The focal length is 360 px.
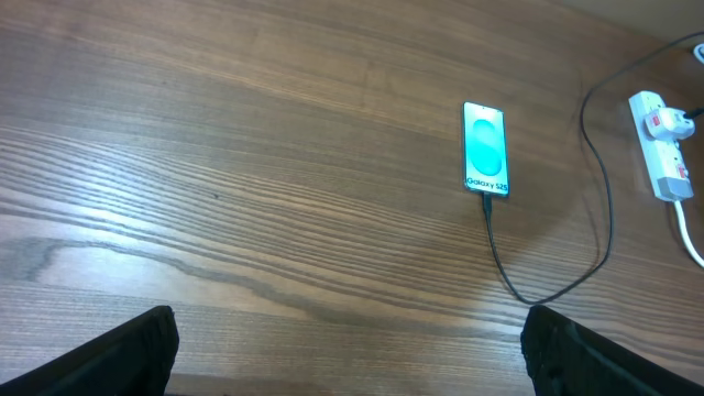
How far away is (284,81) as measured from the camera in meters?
0.48

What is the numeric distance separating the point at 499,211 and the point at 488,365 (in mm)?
200

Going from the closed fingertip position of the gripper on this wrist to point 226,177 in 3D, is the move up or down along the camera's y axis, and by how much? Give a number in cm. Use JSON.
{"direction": "up", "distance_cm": 5.8}

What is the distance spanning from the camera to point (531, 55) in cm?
62.8

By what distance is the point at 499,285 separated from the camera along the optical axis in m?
0.46

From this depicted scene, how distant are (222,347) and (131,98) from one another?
302mm

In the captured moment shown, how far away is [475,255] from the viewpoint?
0.46m

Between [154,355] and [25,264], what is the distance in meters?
0.36

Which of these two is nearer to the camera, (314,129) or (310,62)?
(314,129)

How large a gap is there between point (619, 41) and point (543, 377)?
34.49 inches

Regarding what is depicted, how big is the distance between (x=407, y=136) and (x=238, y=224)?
25.5 centimetres

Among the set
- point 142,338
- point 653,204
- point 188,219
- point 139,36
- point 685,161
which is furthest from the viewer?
point 685,161

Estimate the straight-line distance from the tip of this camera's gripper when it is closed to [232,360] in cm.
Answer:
31.2

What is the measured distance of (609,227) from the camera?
0.54m

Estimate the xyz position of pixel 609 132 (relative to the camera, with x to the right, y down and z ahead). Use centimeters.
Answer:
(44.5, -11.5, 61.3)

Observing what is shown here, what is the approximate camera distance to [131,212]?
1.226 feet

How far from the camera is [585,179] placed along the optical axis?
561 millimetres

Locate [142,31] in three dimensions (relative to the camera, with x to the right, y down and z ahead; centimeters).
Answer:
(-26.8, -21.3, 44.9)

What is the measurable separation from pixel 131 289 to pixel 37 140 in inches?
7.54

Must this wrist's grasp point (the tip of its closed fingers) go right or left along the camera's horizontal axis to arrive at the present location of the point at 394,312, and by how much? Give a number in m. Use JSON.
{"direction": "right", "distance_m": 0.048}

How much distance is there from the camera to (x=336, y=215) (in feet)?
1.42

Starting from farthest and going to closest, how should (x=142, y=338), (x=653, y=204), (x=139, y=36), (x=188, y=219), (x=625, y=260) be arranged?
1. (x=653, y=204)
2. (x=625, y=260)
3. (x=139, y=36)
4. (x=188, y=219)
5. (x=142, y=338)

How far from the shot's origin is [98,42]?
42.8 centimetres

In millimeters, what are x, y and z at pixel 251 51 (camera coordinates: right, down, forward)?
(-138, -200, 481)

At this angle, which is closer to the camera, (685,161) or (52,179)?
(52,179)

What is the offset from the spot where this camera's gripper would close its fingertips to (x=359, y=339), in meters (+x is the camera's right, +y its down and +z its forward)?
(0.007, 0.121, 0.296)

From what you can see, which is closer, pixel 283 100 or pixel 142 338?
pixel 142 338
